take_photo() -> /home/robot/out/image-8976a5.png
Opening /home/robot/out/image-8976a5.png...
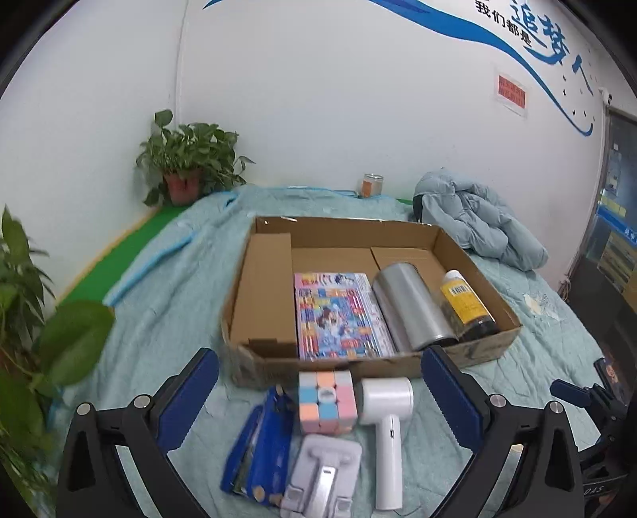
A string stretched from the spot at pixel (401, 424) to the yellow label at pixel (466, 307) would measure 18.5cm.
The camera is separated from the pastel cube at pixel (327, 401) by 22.3cm.
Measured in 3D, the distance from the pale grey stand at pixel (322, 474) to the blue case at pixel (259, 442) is 7.1cm.
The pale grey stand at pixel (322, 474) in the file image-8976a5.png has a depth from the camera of 18.4cm.
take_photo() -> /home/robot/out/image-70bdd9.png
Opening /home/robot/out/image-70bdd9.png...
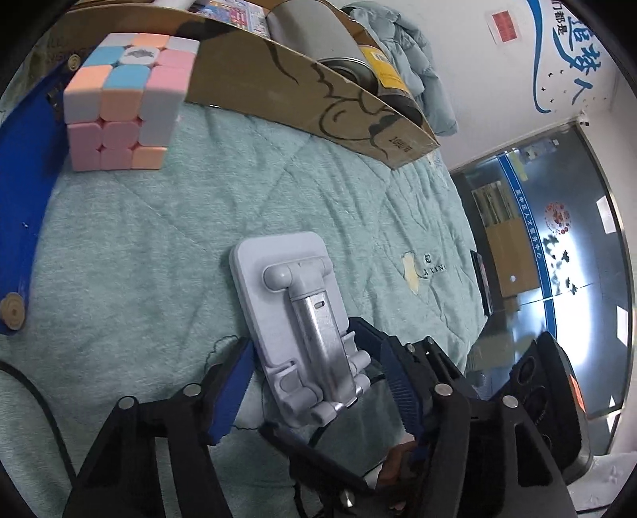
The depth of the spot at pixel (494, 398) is 10.9cm.
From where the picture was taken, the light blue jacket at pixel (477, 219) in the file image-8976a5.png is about 59.7cm away.
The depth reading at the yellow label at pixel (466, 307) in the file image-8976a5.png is 30.5cm.
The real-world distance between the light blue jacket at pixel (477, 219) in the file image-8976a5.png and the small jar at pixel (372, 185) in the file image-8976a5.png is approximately 47.5cm.
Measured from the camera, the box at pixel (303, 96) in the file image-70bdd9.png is 15.0cm away.
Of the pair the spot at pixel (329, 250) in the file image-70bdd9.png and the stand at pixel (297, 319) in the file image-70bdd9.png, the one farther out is the spot at pixel (329, 250) in the file image-70bdd9.png.
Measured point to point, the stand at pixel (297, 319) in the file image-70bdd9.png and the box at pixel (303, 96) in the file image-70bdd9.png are 16.1cm apart.
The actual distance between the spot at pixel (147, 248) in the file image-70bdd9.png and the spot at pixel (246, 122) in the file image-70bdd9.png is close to 12.0cm.
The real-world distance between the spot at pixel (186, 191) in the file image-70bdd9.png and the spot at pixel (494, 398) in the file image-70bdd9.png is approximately 21.7cm.
